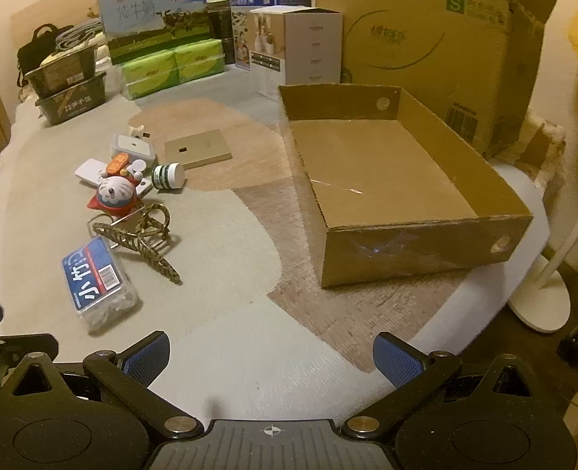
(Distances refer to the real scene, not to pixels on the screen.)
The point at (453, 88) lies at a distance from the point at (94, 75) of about 80 cm.
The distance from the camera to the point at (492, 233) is 24 cm.
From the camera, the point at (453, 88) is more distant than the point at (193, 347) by 17 cm.
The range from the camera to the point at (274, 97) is 56 cm.
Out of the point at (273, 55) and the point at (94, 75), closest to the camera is the point at (273, 55).
